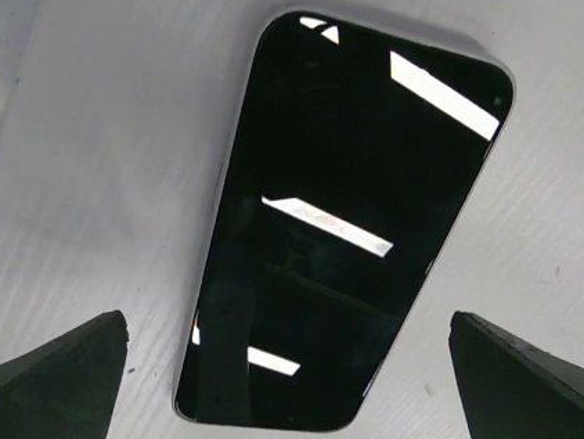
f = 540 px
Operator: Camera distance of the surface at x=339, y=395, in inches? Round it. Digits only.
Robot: 8
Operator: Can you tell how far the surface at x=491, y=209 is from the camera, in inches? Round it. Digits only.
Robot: 7
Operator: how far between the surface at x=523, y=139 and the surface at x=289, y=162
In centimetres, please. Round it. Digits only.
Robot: 7
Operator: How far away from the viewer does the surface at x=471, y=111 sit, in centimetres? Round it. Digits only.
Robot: 15
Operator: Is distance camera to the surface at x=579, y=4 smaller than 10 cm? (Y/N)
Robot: N
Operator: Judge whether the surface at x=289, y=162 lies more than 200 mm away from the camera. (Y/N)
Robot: N
